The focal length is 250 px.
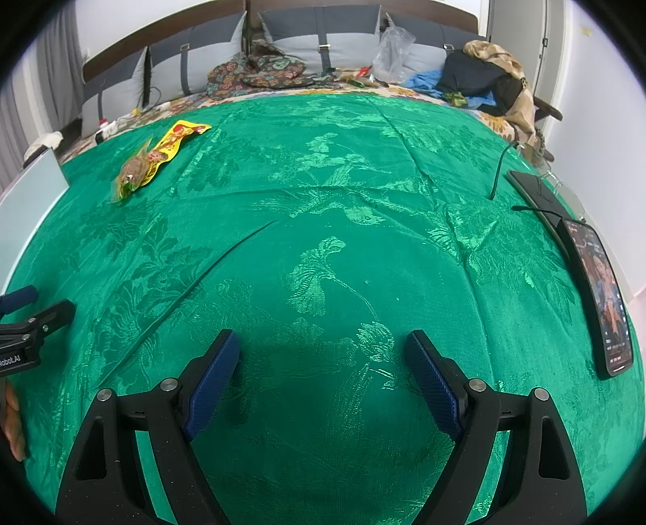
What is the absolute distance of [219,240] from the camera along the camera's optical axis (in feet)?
0.540

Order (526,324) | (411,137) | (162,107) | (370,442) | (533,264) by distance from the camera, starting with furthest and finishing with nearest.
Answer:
(162,107), (411,137), (533,264), (526,324), (370,442)

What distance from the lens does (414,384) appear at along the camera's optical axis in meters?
0.105

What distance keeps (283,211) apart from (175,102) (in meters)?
1.158

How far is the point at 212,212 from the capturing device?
0.604 feet

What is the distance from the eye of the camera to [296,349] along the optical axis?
0.388ft

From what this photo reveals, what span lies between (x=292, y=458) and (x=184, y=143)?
0.376 metres

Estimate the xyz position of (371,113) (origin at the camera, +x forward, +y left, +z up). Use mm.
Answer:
(333, -81, 242)

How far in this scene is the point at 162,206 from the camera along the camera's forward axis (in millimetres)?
195

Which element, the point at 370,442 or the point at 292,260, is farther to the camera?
the point at 292,260

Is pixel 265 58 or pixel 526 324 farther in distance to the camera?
pixel 265 58

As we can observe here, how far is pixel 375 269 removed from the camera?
0.147 meters

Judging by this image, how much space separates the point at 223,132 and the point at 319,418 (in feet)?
1.156

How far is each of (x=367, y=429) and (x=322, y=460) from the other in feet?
0.080

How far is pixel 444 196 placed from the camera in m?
0.194

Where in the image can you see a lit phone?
(601,299)

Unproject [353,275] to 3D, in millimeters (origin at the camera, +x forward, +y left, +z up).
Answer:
(145, -20, -5)

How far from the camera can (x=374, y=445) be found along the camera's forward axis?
88 millimetres
